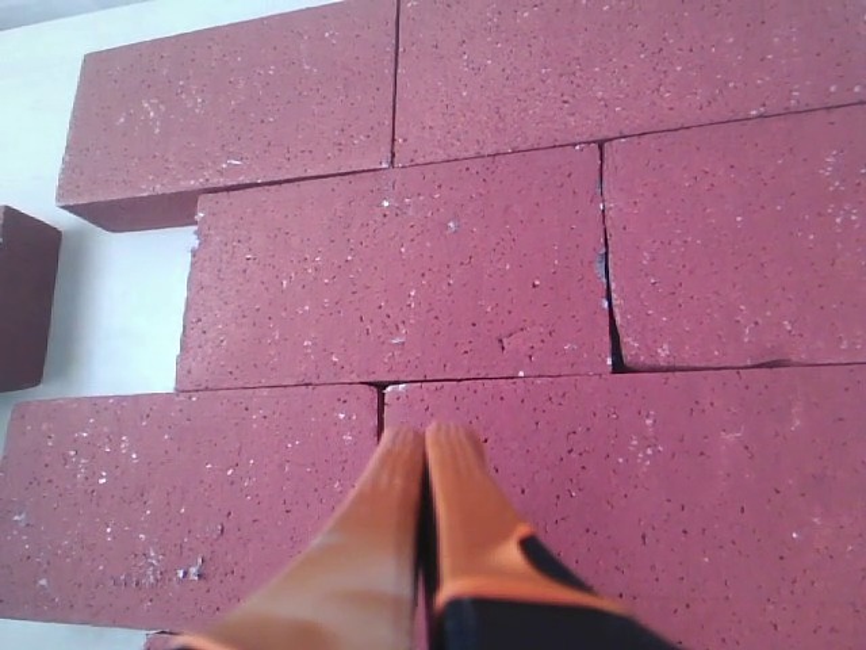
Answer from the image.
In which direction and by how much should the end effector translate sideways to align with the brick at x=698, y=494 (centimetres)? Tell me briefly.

Something like 11.4 centimetres to the right.

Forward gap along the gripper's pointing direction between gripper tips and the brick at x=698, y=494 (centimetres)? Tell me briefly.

Roughly 13.1 centimetres.

